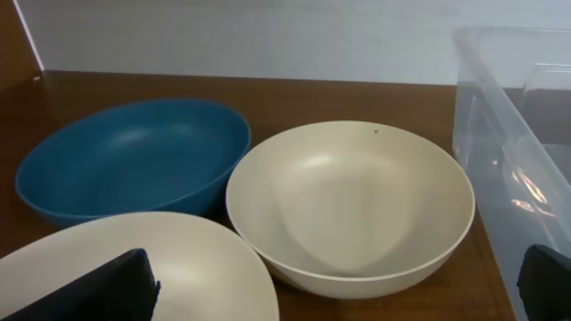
With the gripper as reference, the blue plate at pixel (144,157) sits to the left.
The z-distance from the camera to the white bowl at pixel (352,196) is 37.3 cm.
The side of the gripper that the white bowl at pixel (352,196) is on is the right.
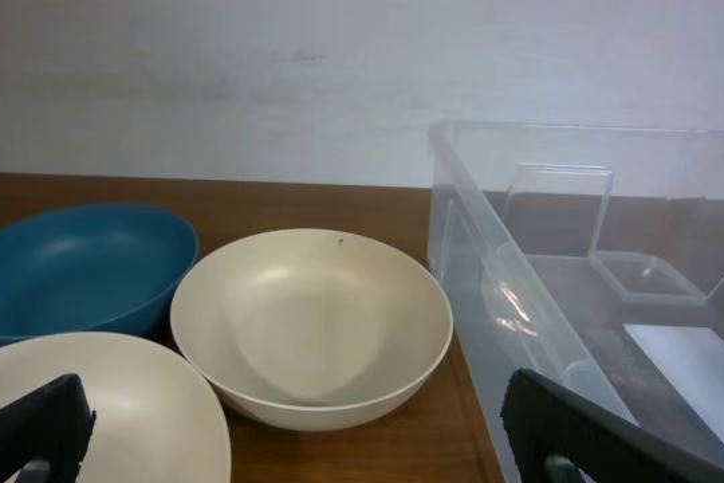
With the gripper as reference, the blue plate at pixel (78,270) sits to the left.
The z-distance from the camera to the white bowl at pixel (310,315) is 37.1 cm.
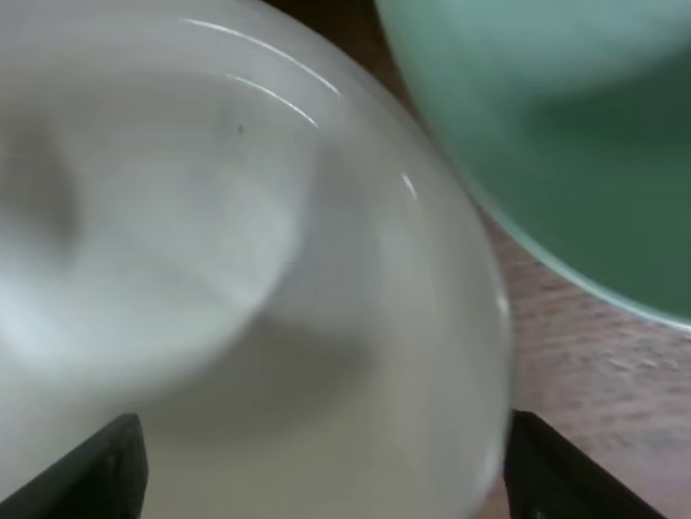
With the gripper as reference, the teal bowl at pixel (636,61) sits to the right.
The z-distance from the camera to the white bowl at pixel (118,214) is 12.1 cm.
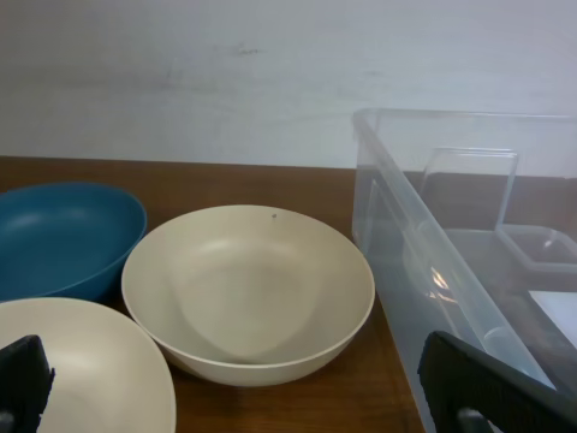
With the gripper as reference, the blue plate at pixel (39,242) sits to the left.
The z-distance from the camera to the blue plate is 42.6 cm.
